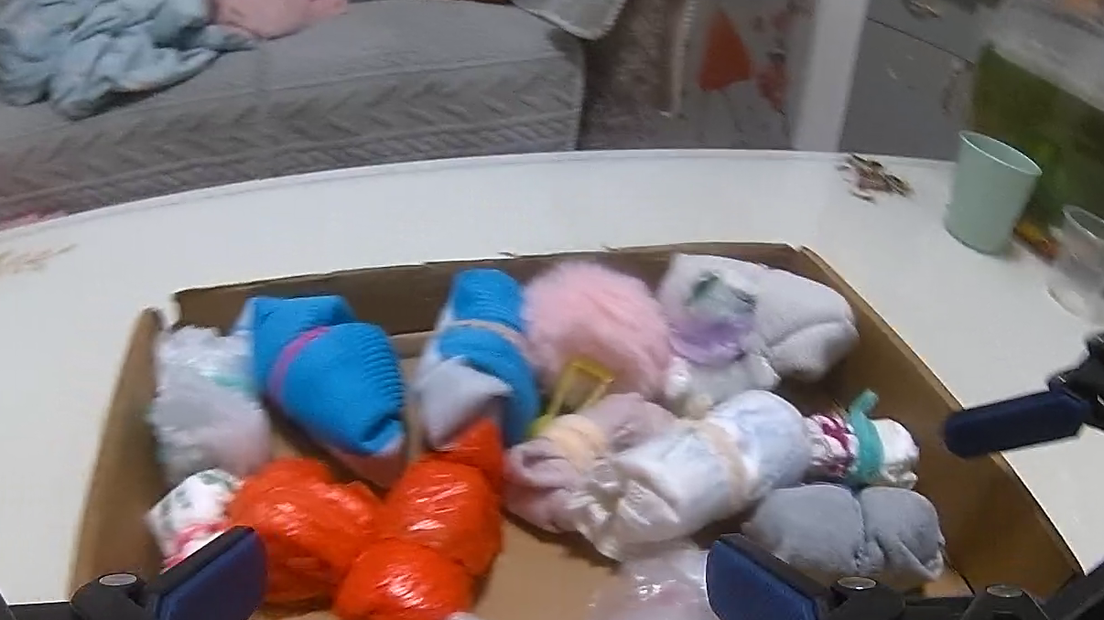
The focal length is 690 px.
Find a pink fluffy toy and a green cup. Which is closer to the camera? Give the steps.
Pink fluffy toy: at (597, 314), depth ≈ 26.7 cm
Green cup: at (994, 182), depth ≈ 41.1 cm
Depths: 26.7 < 41.1
Answer: pink fluffy toy
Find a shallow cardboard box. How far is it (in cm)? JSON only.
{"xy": [541, 586], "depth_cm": 22.9}
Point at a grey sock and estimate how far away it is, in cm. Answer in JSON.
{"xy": [903, 529], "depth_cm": 19.3}
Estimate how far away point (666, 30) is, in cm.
116.0
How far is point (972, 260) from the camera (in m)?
0.44
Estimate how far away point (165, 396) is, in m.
0.22
